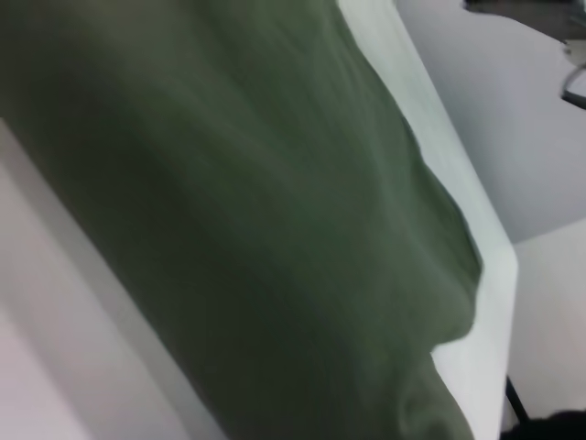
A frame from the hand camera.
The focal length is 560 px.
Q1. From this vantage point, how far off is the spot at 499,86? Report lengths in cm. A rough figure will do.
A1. 73 centimeters.

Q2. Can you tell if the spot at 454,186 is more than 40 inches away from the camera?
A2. No.

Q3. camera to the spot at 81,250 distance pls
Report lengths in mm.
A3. 161 millimeters.

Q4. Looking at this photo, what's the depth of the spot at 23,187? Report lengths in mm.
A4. 153 millimeters.

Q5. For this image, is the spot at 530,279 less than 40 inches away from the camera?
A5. No.

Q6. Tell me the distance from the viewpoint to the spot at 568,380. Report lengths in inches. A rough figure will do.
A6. 100 inches.

